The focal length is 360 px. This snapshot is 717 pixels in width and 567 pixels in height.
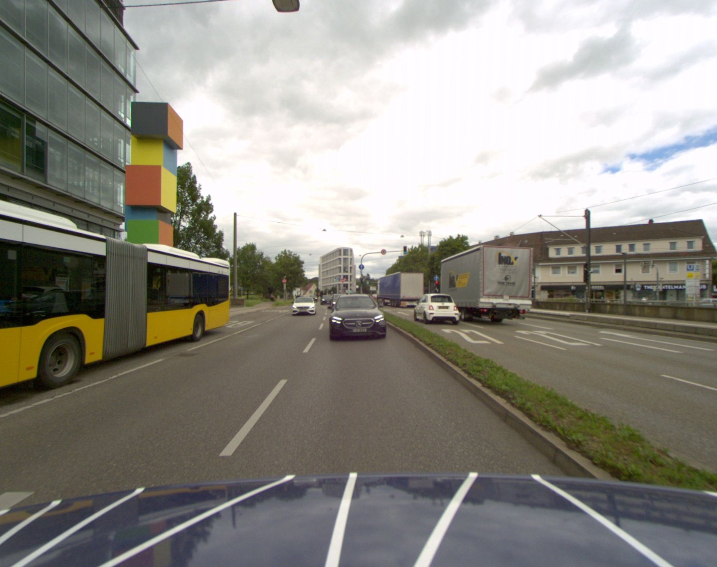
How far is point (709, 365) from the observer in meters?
8.52

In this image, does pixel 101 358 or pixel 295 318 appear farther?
pixel 295 318

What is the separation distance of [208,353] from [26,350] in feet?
16.7

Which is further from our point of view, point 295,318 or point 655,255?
point 655,255

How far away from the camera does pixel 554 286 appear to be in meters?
55.4

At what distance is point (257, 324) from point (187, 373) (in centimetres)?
1203

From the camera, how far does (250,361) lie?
355 inches

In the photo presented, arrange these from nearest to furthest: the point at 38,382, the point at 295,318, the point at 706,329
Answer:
the point at 38,382
the point at 706,329
the point at 295,318

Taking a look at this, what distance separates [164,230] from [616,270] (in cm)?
5793

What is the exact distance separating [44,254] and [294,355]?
5711 millimetres

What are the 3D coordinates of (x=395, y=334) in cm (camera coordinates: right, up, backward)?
(141, -195, -1345)

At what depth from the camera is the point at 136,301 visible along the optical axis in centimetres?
837

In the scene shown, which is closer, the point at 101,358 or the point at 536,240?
the point at 101,358

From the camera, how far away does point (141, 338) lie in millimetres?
8627

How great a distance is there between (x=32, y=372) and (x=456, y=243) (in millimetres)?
58094

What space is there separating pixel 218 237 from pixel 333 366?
3505cm

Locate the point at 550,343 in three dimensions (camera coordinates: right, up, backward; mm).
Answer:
(6272, -1975, -11650)

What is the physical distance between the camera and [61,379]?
6213 mm

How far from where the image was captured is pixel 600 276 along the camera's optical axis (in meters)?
52.9

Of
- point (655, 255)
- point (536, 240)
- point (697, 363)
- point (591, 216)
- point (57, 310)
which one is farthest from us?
point (536, 240)

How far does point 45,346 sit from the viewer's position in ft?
19.1

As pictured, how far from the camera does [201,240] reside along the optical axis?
3559cm

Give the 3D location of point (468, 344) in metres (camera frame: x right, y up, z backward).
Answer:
(3.46, -1.91, -11.18)
